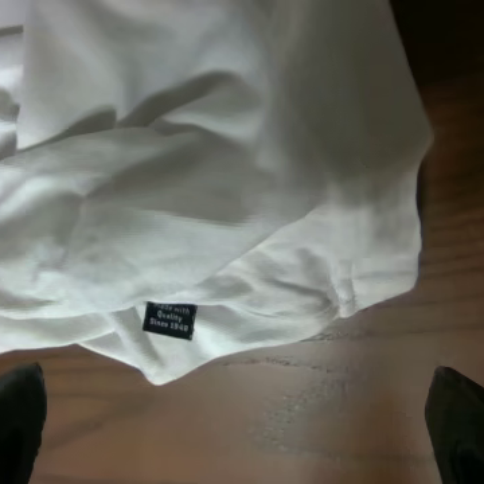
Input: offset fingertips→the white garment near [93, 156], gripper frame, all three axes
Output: Left by 3.6 cm, then up by 4.5 cm, then forward by 3.6 cm.
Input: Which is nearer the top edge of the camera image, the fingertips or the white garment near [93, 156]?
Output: The white garment near [93, 156].
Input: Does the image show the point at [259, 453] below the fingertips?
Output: Yes.
